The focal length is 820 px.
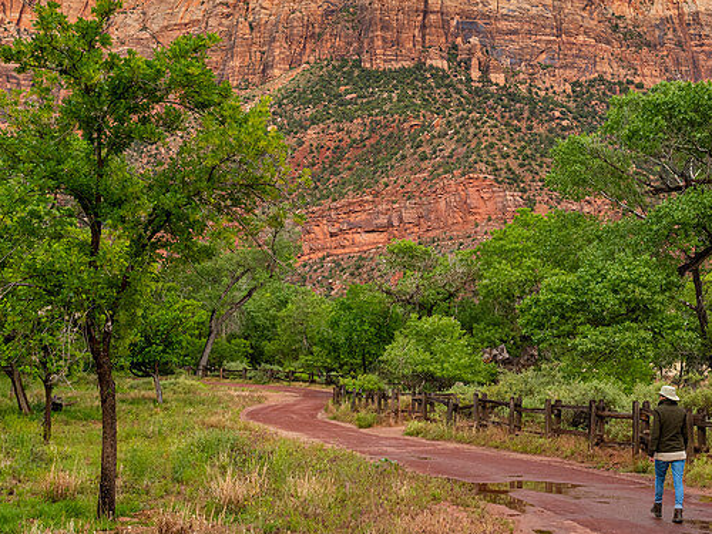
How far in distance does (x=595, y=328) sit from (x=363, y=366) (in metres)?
32.6

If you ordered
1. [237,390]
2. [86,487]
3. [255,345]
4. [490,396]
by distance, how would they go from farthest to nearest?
[255,345] → [237,390] → [490,396] → [86,487]

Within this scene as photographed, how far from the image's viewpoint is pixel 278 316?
71.8m

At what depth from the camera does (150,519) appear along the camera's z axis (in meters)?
11.9

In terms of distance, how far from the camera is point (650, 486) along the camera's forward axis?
48.4 ft

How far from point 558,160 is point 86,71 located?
64.4 ft

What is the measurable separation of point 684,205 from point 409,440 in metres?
10.9

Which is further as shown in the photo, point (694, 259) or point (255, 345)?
point (255, 345)

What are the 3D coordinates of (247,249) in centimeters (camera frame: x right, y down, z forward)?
(-801, -150, 6662)

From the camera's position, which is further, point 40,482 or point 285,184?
point 40,482

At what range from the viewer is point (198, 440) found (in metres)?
19.8

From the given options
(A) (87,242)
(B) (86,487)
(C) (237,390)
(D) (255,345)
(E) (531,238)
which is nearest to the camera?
(A) (87,242)

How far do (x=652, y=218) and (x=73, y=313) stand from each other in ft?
58.5

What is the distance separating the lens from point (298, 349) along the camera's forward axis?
73.2m

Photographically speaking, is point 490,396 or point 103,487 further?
point 490,396

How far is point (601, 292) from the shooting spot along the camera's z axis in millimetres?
23094

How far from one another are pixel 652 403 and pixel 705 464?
4743 millimetres

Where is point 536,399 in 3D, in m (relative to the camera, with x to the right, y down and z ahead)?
(5.08, 3.72, 22.97)

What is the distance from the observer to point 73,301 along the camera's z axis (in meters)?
11.5

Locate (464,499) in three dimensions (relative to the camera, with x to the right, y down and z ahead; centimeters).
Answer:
(168, 345, 1258)

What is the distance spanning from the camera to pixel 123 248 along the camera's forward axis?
11327 millimetres

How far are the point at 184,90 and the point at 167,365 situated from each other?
4930 centimetres

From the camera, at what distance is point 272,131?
12.0 meters
